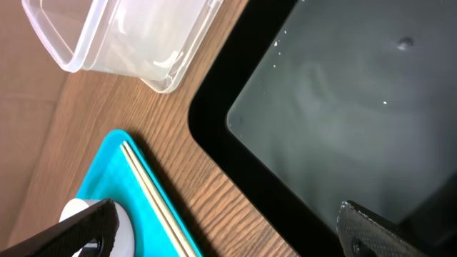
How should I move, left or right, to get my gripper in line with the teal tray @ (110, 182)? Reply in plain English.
Aligning the TCP with the teal tray @ (110, 182) requires a shift to the left.
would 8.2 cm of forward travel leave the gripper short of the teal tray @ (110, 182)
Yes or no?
yes
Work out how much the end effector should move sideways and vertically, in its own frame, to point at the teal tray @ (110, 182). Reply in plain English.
Aligning the claw with the teal tray @ (110, 182) in the gripper's own frame takes 16.8 cm left and 13.8 cm down.
